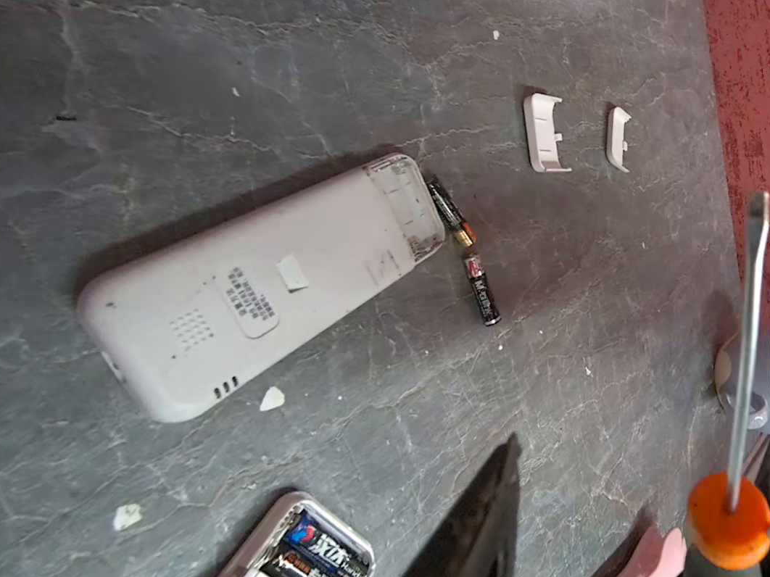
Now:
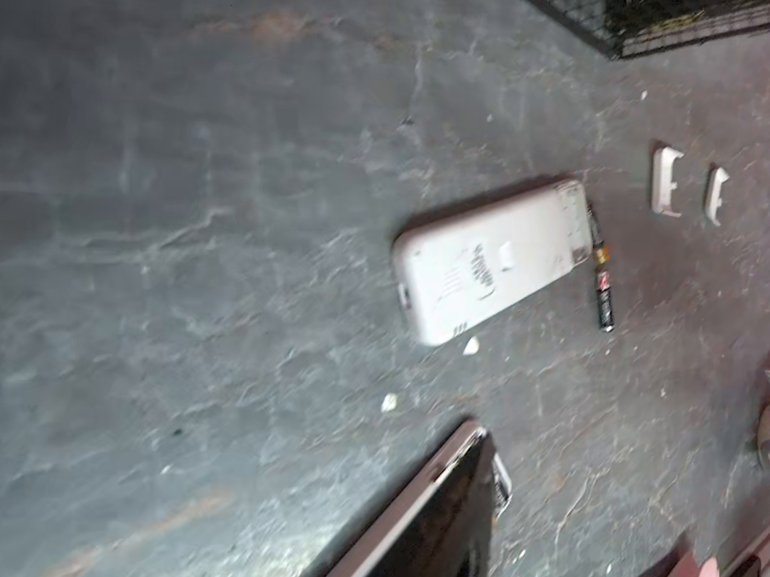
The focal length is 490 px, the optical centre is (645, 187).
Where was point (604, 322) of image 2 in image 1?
[485, 315]
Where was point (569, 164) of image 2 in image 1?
[393, 135]
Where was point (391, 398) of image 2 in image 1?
[129, 509]
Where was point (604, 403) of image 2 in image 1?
[507, 406]
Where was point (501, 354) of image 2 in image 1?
[328, 394]
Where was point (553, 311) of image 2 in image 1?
[405, 320]
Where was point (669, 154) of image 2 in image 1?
[544, 102]
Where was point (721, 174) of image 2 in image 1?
[621, 114]
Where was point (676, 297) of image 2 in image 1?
[586, 262]
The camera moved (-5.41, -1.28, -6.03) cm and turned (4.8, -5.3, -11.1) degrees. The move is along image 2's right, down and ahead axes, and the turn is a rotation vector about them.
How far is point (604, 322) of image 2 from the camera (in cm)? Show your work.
Match in image 1: (485, 315)
Lens distortion: small, but non-square pixels can throw off triangulation
Depth ≈ 36.1 cm
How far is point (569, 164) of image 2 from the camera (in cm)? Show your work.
Match in image 1: (393, 135)
Lens distortion: small
Without the rotation = (393, 135) rotated by (-4.8, 5.3, 11.1) degrees = (459, 136)
Parallax in x = 459 - 569 = -110 px
Pixels from centre = 459 - 645 = -186 px
Depth = (focal length · move right - pixels from centre · move ahead) / parallax = (490 · (-5.41) - (-186) · (-6.03)) / (-110) = (-2650.9 - 1121.58) / (-110) = -3772.48 / (-110) = 34.3 cm
